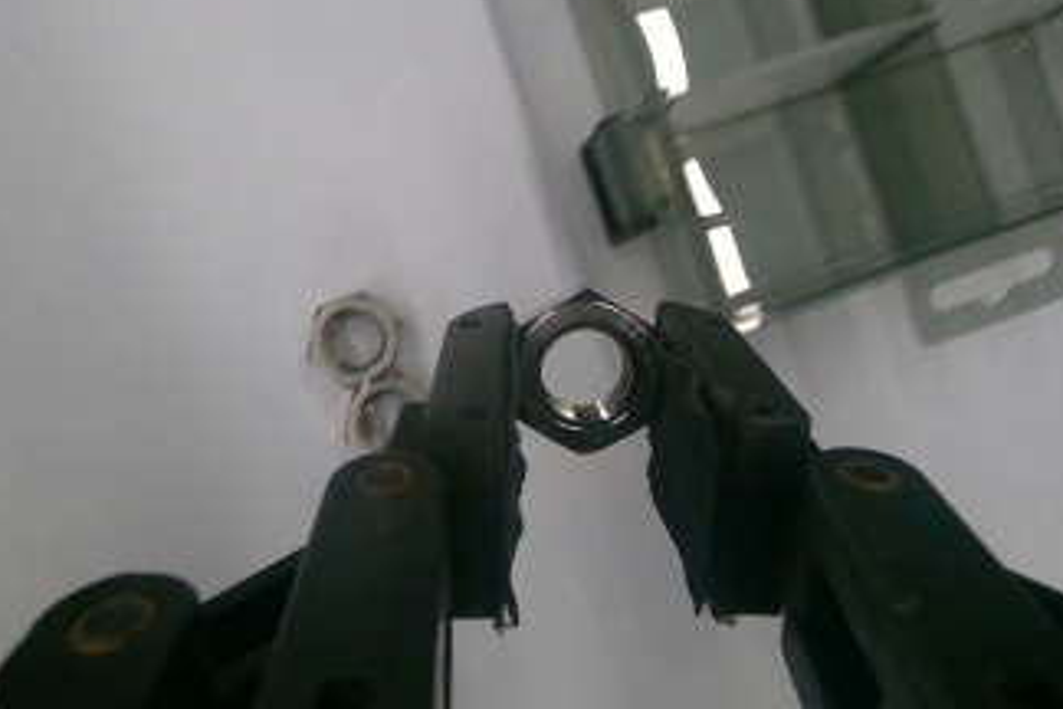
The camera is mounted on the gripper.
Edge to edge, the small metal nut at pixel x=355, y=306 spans 2.0 cm.
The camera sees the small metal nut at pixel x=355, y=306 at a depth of 17.0 cm.
